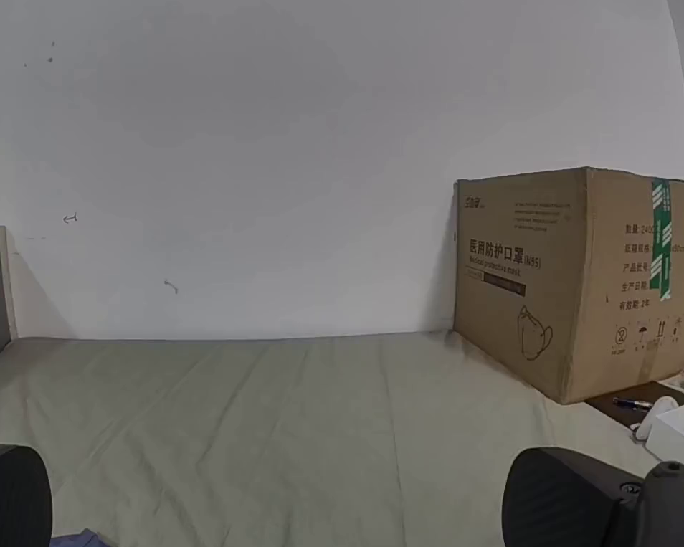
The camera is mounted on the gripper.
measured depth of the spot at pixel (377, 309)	1336 millimeters
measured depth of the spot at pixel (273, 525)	461 millimeters
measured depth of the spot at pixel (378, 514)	494 millimeters
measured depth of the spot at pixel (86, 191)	1096 millimeters
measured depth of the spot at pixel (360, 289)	1316 millimeters
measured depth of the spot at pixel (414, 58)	1232 millimeters
